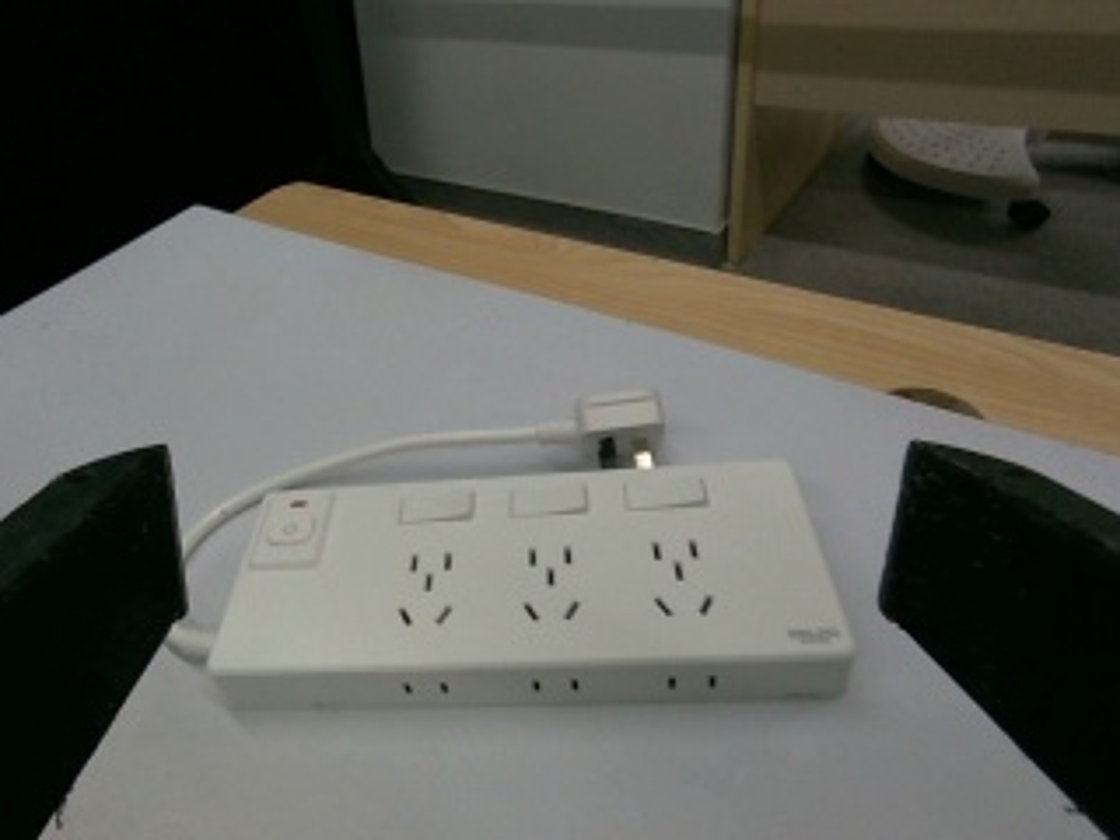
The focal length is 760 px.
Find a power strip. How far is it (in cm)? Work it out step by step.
Pixel: (617, 586)
Opposite edges: (233, 600), (828, 578)
Apparent span = sqrt((828 - 233)^2 + (600 - 578)^2) = 595 px
Actual span ≈ 20.9 cm
Distance = focal length * actual span / apparent span = 760 * 20.9 / 595 = 26.7 cm
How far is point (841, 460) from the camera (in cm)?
32.0
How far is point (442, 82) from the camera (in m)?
1.673
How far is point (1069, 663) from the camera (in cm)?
7.2
